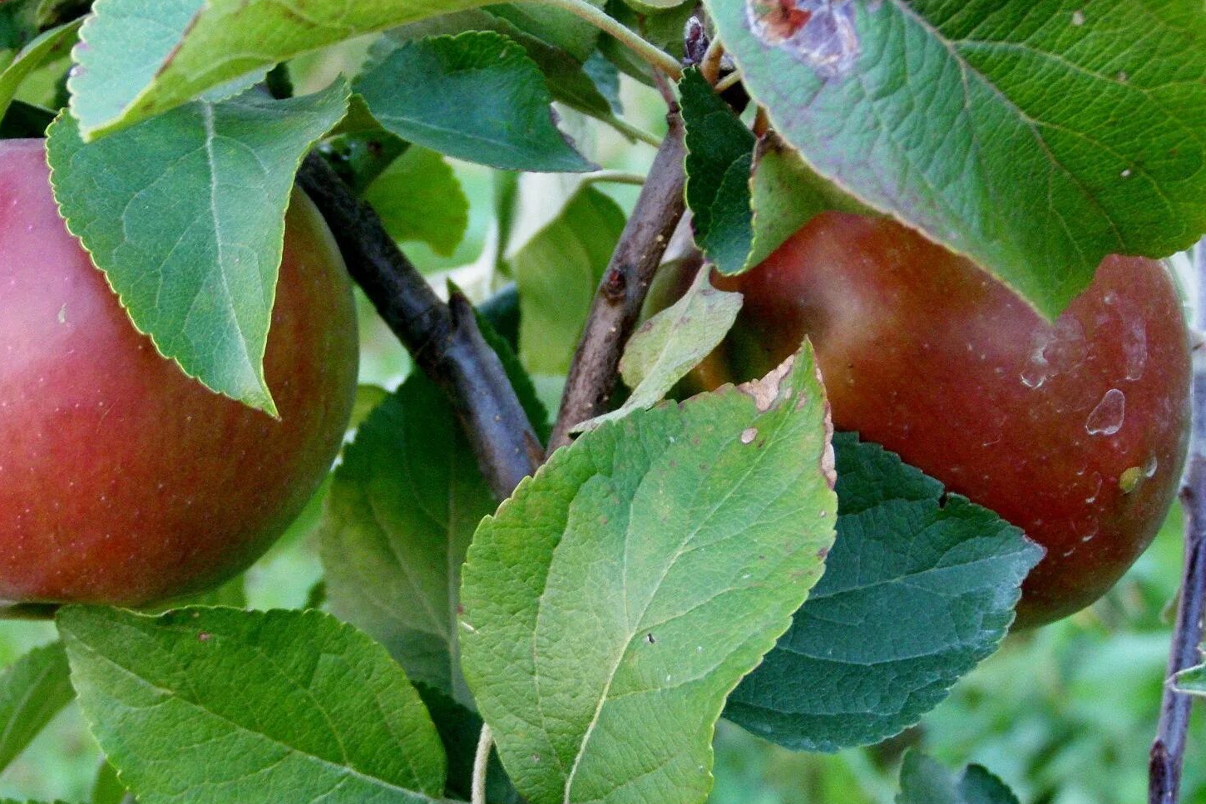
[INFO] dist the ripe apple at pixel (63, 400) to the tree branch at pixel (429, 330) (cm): 6.4
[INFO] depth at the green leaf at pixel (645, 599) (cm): 27.6
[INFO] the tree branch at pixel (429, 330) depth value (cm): 33.8
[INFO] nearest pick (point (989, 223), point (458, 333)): point (989, 223)
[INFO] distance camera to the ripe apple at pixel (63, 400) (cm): 30.0
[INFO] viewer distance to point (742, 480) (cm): 27.0
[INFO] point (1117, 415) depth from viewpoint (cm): 31.1
